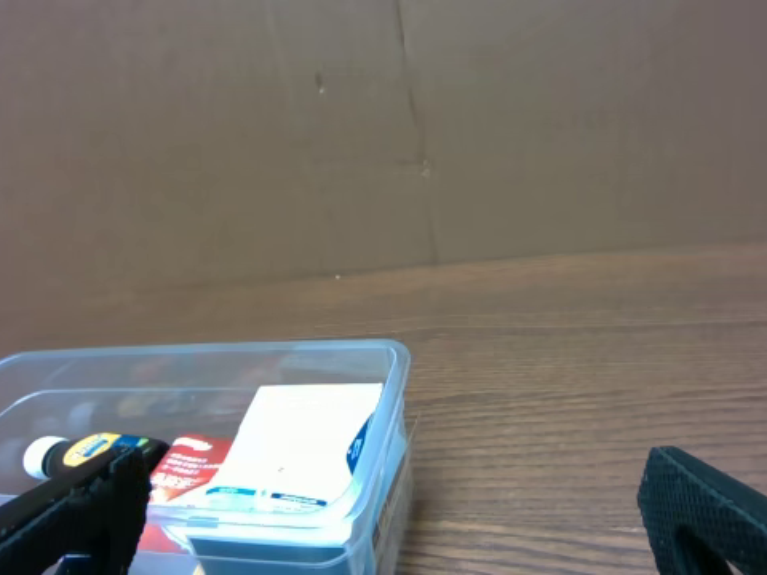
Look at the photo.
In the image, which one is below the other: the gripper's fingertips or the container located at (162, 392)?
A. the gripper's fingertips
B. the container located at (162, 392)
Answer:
A.
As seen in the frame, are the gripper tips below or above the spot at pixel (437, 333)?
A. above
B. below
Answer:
B.
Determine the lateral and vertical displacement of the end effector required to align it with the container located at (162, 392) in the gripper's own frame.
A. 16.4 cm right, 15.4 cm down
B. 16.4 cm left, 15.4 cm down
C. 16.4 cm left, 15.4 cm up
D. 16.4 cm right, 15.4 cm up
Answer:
B.
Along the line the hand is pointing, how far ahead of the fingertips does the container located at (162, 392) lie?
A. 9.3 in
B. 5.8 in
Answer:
A.
